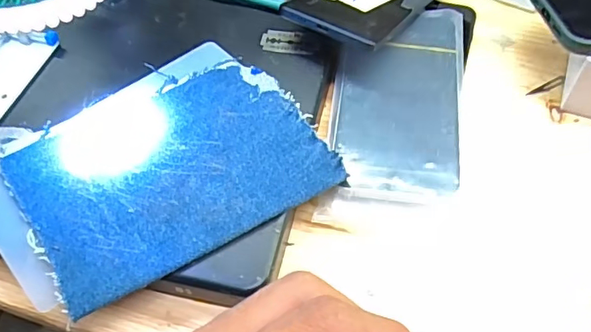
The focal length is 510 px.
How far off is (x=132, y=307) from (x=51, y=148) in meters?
0.111

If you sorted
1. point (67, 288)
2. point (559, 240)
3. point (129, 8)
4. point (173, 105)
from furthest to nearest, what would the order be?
point (129, 8)
point (173, 105)
point (559, 240)
point (67, 288)

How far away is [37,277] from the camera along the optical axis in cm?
26.3

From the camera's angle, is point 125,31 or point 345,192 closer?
point 345,192

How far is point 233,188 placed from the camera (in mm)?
291

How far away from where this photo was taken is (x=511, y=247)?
0.929 feet

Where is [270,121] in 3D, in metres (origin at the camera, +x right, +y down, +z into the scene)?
(-0.016, -0.028, 0.318)

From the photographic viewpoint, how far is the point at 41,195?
29.0cm

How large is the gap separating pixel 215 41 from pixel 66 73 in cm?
11.2

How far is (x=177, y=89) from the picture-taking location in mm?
334

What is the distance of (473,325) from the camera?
269 mm

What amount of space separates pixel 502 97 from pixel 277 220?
7.26 inches

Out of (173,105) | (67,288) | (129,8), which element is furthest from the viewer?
(129,8)

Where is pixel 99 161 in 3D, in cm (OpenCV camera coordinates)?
(-11.7, -0.3, 30.3)

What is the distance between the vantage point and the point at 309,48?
35.9cm

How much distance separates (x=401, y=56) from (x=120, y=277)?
0.229 m

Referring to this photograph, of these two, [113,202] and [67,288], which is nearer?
[67,288]

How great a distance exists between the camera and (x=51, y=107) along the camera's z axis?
0.360 metres

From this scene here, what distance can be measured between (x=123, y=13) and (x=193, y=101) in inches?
5.06

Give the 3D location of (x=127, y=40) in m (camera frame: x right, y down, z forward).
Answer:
(-0.135, -0.101, 0.410)

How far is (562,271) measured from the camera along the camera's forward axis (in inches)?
10.88

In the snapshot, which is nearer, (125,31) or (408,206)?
(408,206)

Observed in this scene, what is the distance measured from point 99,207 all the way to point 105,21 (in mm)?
177
